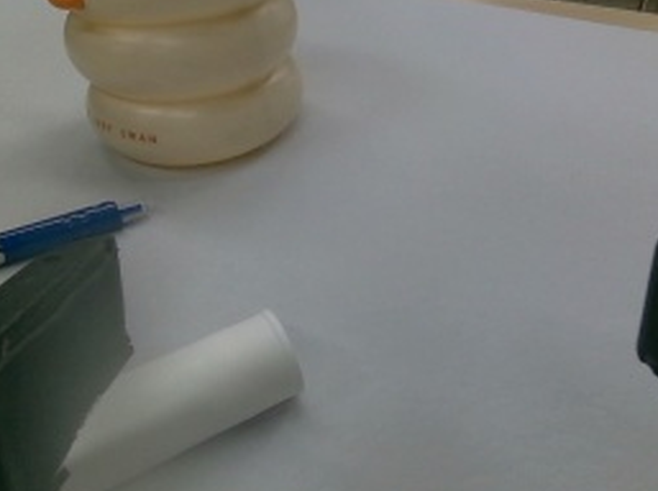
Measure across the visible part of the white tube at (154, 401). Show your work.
Real size ≈ 2.3 cm
Opposite edges: (138, 369), (179, 451)
Size in the image = √((179 − 138)² + (451 − 369)²) = 92 px
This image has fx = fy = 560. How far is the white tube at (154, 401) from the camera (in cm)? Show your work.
Depth = focal length × real size / size in the image = 560 × 2.3 / 92 = 14.0 cm
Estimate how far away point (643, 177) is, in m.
0.232
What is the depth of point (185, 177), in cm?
24.6
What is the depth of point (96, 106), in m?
0.243
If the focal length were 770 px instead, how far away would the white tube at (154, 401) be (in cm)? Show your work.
Depth = focal length × real size / size in the image = 770 × 2.3 / 92 = 19.2 cm
